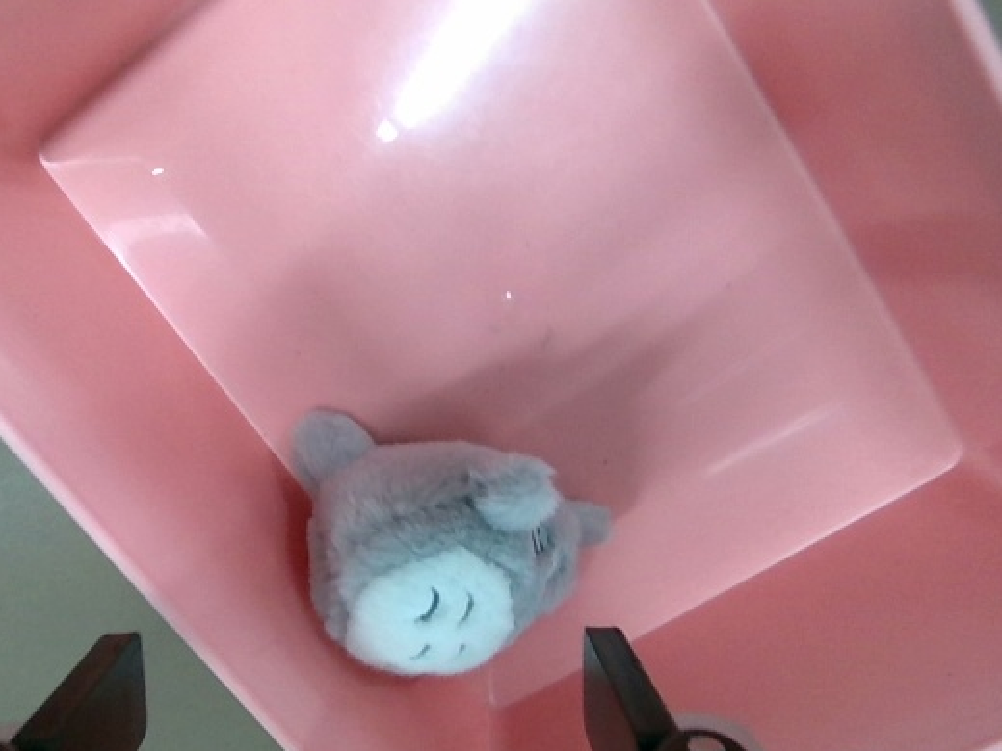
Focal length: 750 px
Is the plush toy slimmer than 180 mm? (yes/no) Yes.
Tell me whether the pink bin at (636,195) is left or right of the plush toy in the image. Right.
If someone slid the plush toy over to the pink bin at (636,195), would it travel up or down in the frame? Up.
